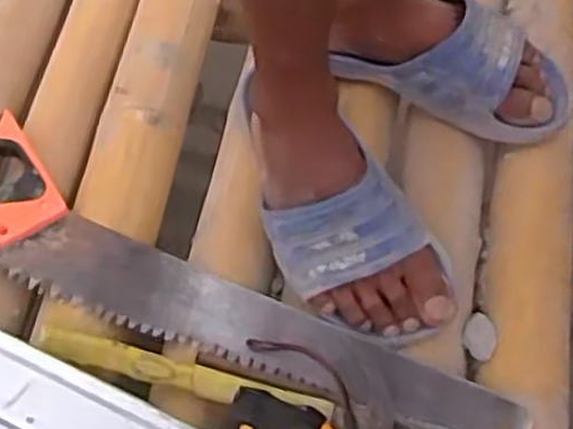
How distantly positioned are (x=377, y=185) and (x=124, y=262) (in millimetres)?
211

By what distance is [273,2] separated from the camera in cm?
50.1

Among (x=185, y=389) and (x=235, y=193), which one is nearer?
(x=185, y=389)

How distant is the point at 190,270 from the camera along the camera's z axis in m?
0.66

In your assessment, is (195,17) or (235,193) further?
(195,17)

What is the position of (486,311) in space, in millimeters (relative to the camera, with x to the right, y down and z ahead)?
(152, 74, 651)

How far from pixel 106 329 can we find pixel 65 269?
62 mm

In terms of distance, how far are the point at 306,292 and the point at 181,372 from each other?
0.11 m

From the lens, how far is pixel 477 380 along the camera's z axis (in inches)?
24.73

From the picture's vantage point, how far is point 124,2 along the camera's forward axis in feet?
2.66

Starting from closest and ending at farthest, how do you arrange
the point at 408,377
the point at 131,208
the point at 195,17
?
1. the point at 408,377
2. the point at 131,208
3. the point at 195,17

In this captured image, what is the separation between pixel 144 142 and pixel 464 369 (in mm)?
323

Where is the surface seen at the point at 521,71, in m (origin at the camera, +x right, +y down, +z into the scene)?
(0.199, -0.123, 0.722)

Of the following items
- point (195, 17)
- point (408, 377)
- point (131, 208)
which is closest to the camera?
point (408, 377)

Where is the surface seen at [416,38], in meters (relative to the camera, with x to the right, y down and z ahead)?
(0.108, -0.148, 0.699)

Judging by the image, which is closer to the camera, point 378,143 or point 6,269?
point 6,269

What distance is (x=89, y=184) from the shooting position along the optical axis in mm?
702

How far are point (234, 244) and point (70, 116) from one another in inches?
8.11

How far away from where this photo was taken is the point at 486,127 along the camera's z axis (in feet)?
2.31

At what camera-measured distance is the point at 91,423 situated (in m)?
0.56

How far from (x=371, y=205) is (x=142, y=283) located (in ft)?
0.63

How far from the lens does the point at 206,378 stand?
0.60 m

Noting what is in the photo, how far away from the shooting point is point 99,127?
73.8cm
